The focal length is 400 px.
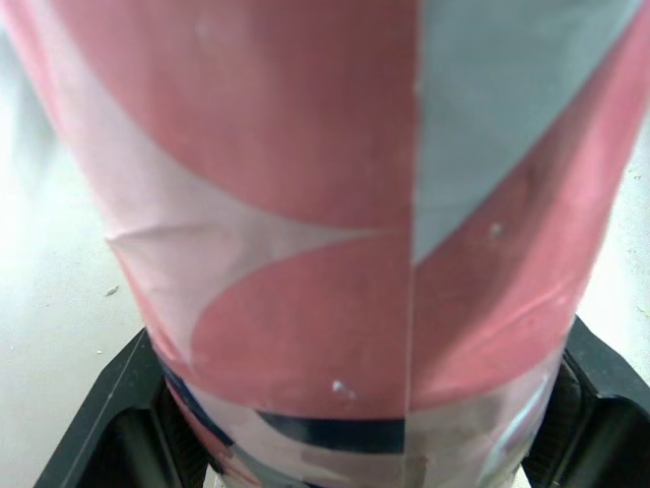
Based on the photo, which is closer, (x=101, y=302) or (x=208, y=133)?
(x=208, y=133)

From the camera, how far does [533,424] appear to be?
0.064 m

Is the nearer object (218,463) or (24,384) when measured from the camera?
(218,463)

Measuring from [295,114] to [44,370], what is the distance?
0.119m

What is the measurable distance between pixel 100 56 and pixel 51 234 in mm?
106

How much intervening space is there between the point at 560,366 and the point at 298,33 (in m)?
0.063

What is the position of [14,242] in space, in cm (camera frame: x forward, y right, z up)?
(13.2, -10.4, 0.1)

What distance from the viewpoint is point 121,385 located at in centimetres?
6.5

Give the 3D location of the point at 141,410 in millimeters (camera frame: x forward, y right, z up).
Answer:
(61, -28, -26)

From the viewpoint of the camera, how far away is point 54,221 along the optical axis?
0.440 ft

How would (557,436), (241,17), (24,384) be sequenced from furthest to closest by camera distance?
(24,384), (557,436), (241,17)

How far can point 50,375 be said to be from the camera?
11.7 cm

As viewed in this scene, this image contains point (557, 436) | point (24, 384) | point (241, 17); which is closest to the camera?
point (241, 17)

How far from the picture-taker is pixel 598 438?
61 mm

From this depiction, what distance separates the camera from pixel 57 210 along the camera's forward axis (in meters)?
0.135

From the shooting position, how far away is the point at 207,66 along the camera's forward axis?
4.7cm

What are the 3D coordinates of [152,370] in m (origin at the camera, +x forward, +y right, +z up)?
(0.067, -0.029, -0.021)

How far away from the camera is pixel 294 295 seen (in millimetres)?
52

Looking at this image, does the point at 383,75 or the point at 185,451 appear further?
the point at 185,451

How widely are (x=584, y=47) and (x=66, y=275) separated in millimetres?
144

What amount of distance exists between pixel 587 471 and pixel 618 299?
0.219ft

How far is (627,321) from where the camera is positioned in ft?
0.359

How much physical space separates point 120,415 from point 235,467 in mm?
20
